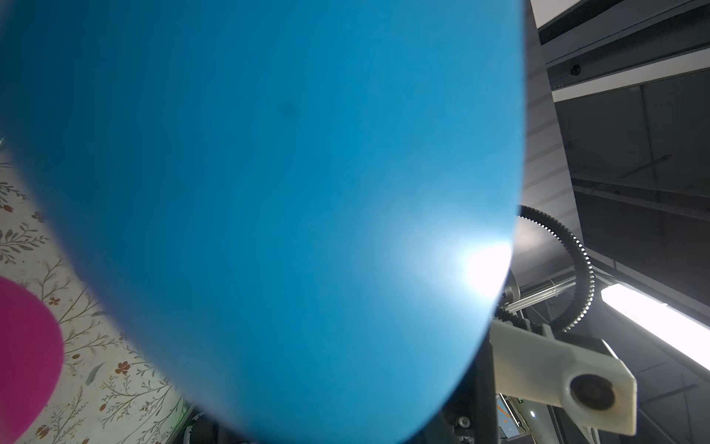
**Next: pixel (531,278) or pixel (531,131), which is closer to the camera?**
pixel (531,131)

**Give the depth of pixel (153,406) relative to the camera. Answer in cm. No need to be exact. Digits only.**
41

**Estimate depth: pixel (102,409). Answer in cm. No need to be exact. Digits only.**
36

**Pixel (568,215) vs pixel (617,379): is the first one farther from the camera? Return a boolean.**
true

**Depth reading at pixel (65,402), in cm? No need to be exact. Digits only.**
33

